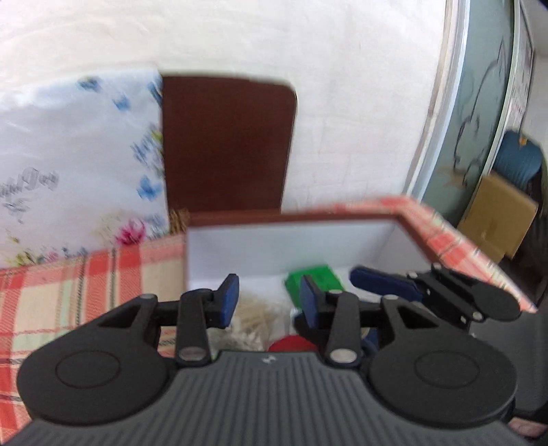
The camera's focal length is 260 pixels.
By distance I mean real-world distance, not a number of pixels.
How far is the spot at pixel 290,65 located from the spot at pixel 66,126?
About 33.6 cm.
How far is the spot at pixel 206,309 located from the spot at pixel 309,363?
About 5.1 cm.
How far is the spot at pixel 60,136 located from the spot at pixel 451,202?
About 138.9 cm.
